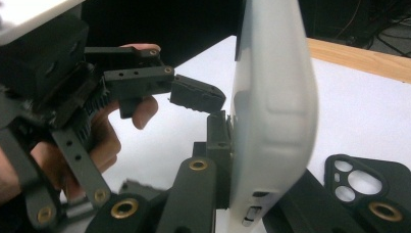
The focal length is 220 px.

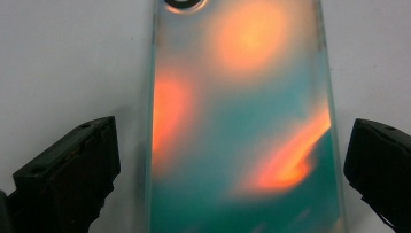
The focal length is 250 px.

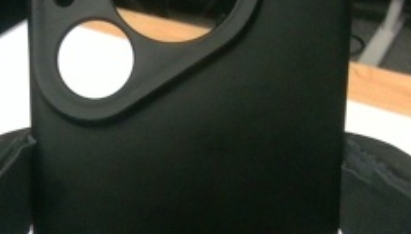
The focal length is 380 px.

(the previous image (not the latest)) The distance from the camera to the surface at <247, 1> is 116 millimeters.
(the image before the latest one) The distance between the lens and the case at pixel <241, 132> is 99 millimeters.
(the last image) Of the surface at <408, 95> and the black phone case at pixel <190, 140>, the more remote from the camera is the surface at <408, 95>.
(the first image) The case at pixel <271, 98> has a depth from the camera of 44 millimeters.
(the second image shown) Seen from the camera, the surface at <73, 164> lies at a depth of 66 millimeters.
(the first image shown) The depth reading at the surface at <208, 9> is 1173 millimeters.
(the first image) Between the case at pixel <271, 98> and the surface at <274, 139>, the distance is 8 millimeters.
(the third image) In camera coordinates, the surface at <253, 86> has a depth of 80 millimeters.
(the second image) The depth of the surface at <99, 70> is 114 millimeters.
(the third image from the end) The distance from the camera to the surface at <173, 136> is 370 millimeters.
